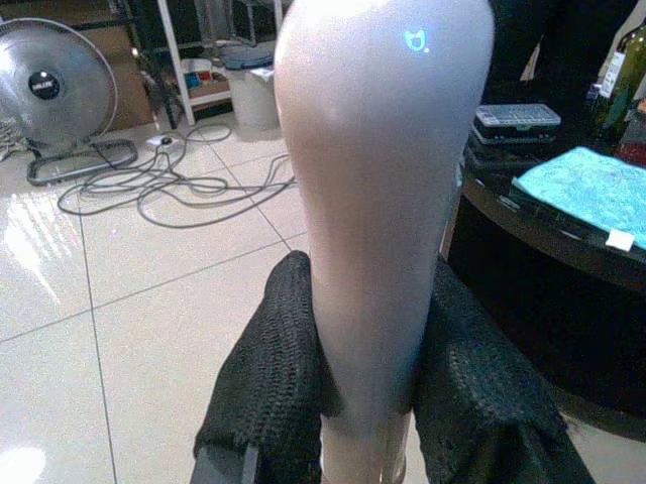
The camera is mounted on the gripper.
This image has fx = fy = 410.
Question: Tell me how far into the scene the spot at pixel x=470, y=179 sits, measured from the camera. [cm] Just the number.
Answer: 71.3

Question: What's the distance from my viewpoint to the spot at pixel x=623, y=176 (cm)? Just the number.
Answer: 68.8

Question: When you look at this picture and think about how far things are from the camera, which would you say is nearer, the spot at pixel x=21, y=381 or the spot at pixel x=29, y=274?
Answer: spot at pixel x=21, y=381

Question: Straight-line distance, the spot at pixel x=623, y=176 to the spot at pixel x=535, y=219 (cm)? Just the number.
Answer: 21.5

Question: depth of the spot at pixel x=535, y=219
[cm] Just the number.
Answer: 61.2

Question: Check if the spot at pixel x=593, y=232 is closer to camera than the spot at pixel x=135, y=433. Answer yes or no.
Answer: yes

